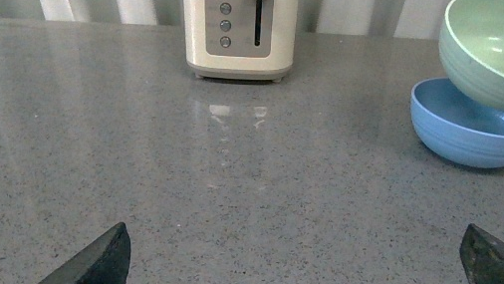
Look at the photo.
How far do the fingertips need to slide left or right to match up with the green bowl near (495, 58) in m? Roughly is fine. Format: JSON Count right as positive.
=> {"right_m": 0.25}
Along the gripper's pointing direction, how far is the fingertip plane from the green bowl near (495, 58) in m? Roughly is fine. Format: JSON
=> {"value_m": 0.33}
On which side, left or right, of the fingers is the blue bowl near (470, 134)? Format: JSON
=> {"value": "right"}
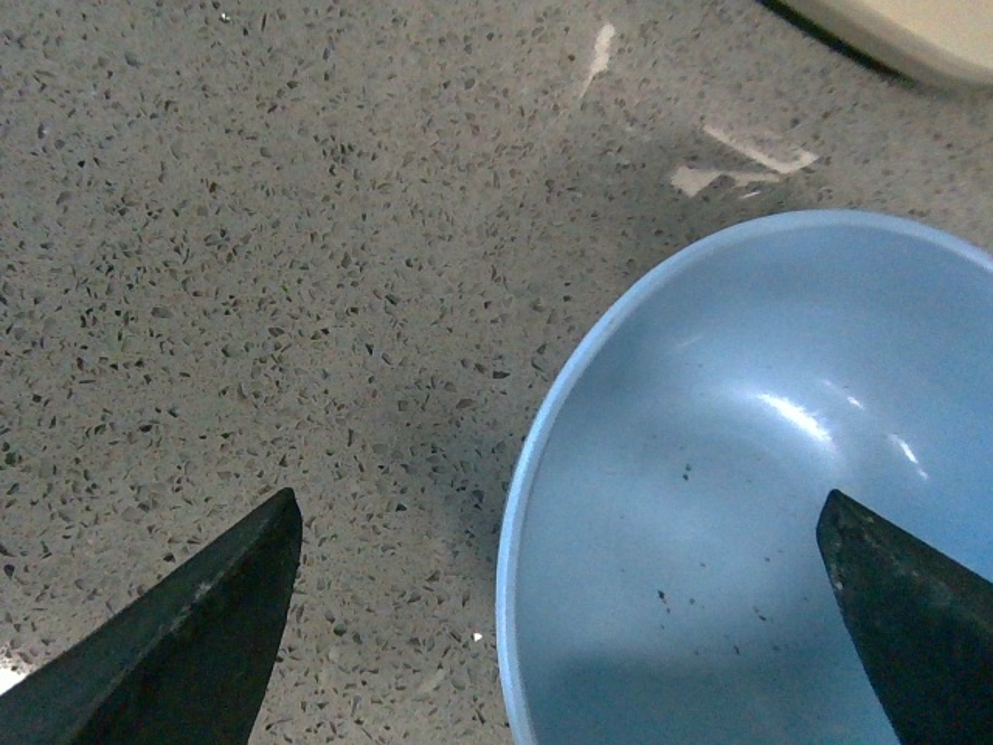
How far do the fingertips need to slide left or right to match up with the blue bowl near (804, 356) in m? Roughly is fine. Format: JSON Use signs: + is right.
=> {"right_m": 0.07}
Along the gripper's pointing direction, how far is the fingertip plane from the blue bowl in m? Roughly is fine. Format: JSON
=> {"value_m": 0.06}
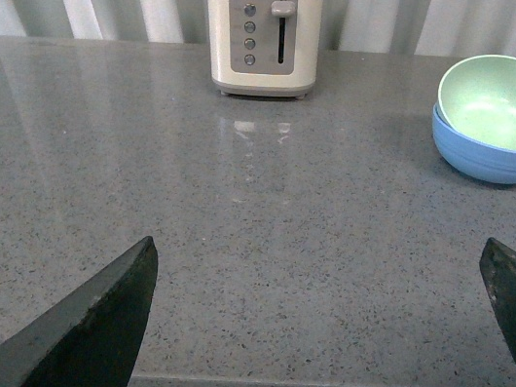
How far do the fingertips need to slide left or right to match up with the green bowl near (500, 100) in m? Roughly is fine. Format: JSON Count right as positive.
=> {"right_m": 0.25}
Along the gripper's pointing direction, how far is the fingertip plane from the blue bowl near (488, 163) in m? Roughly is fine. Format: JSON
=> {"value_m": 0.24}
